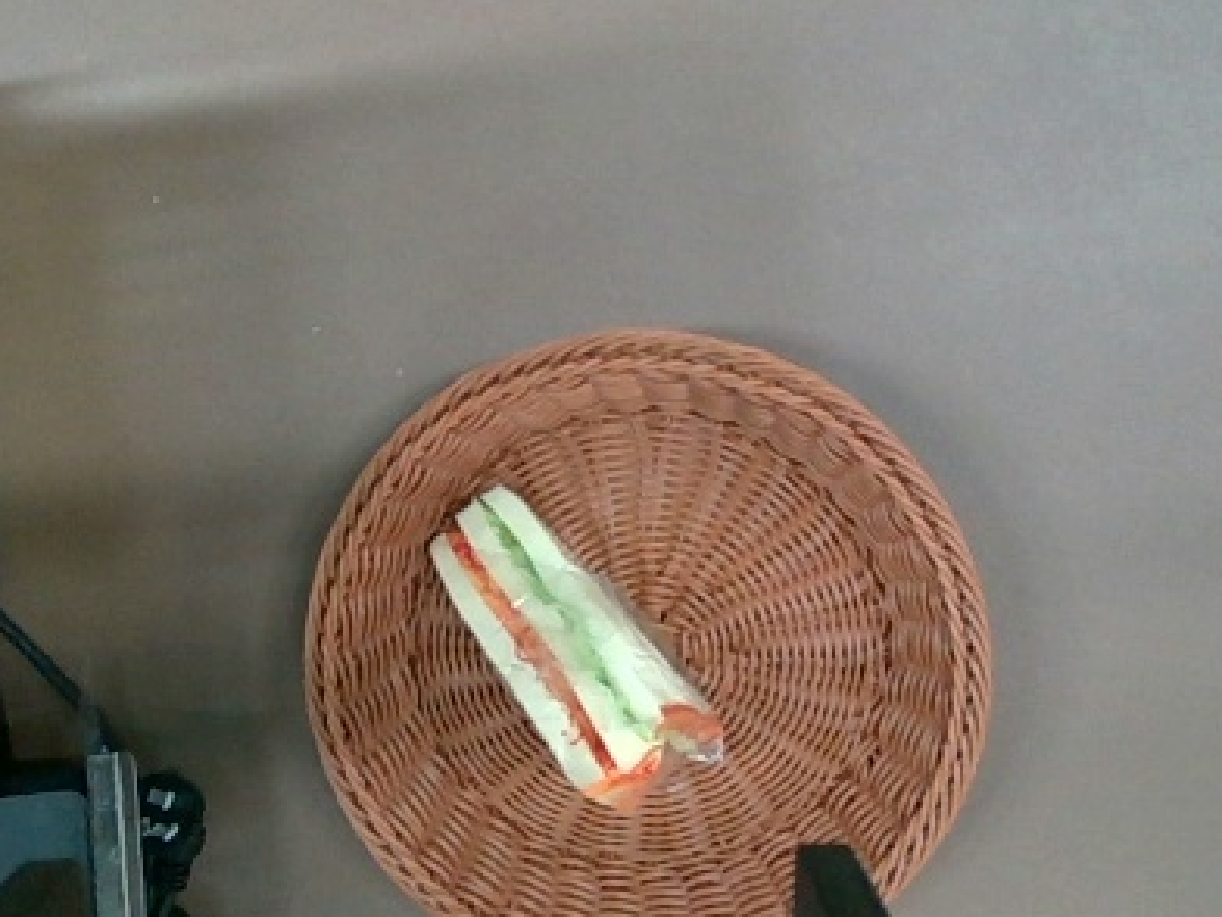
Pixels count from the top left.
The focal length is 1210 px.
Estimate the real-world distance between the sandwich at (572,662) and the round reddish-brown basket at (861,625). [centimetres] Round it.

roughly 15cm

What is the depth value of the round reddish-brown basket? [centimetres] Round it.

roughly 55cm

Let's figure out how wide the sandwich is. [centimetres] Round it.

roughly 6cm

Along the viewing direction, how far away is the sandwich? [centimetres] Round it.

roughly 47cm

